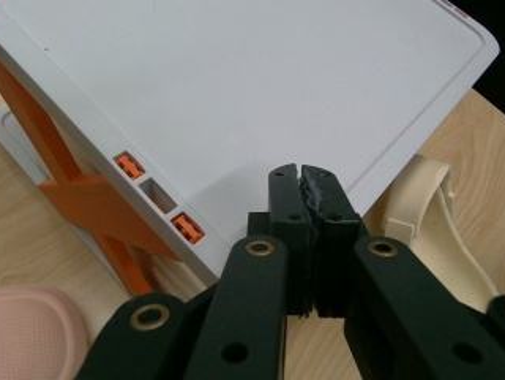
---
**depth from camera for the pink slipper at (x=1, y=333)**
199 millimetres

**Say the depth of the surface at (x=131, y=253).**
195 millimetres

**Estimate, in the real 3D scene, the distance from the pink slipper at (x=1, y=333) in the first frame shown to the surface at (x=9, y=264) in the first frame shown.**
55 millimetres

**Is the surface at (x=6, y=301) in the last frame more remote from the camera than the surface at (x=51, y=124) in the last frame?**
yes

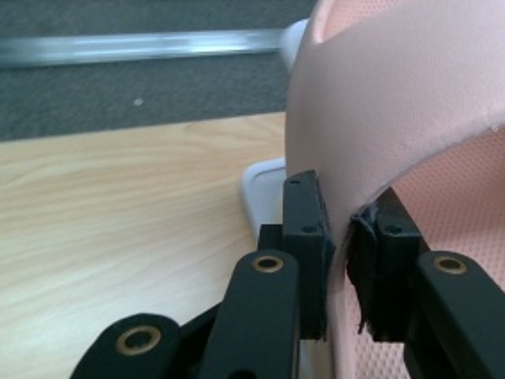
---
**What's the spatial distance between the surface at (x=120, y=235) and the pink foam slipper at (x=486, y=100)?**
283 millimetres

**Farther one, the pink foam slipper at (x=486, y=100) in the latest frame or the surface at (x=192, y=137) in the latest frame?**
the surface at (x=192, y=137) in the latest frame

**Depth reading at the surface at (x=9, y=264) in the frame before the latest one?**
239 millimetres

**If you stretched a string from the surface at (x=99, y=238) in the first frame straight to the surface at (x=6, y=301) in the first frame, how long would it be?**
72 millimetres

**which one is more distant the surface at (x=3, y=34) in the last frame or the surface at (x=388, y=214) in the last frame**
the surface at (x=3, y=34) in the last frame

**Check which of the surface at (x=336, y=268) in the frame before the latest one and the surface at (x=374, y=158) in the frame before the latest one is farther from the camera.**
the surface at (x=374, y=158) in the frame before the latest one

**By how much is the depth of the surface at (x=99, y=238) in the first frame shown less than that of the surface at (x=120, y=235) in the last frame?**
118 millimetres

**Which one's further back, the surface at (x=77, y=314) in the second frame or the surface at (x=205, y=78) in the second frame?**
the surface at (x=205, y=78) in the second frame

